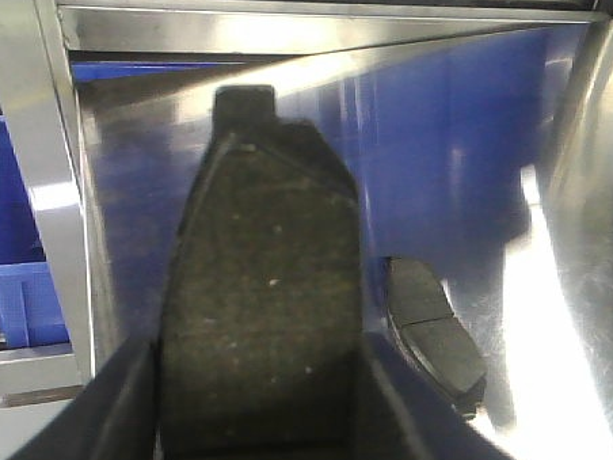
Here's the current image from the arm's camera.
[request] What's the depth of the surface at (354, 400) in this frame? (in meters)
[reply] Approx. 0.112m.
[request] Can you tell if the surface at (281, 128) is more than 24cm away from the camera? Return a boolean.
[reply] False
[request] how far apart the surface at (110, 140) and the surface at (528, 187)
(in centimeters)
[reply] Approx. 31.8cm.
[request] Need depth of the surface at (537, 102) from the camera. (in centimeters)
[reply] Approx. 59.7cm.
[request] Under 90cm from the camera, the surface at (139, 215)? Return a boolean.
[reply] True
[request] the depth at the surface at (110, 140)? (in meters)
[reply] Approx. 0.518m.
